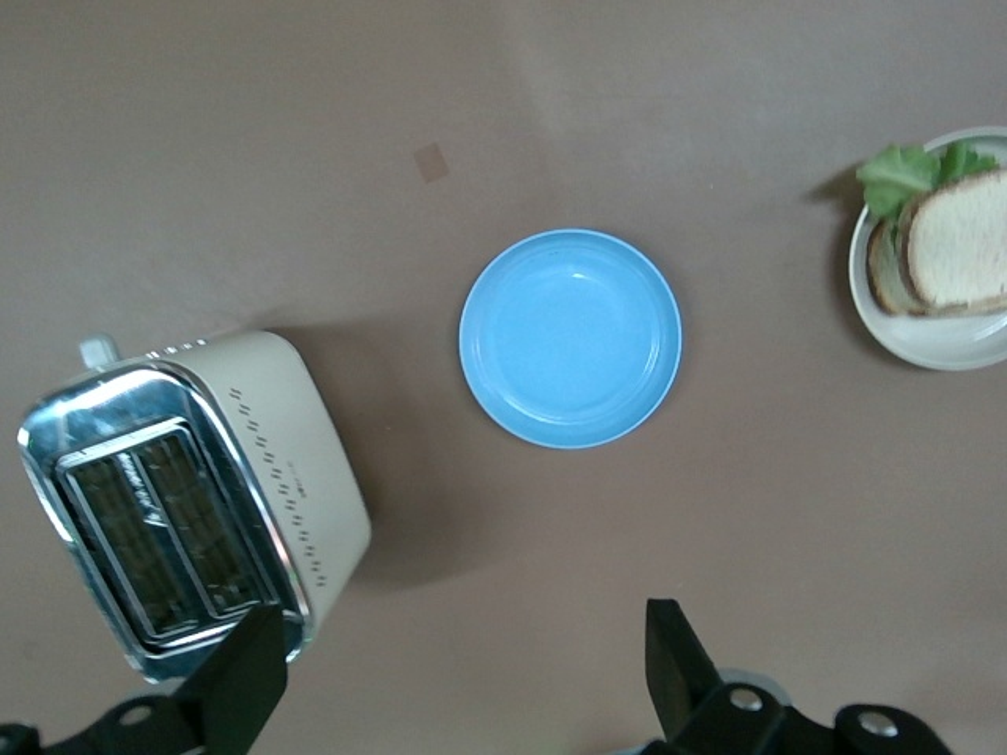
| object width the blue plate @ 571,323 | 198 millimetres |
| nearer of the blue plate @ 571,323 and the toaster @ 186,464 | the toaster |
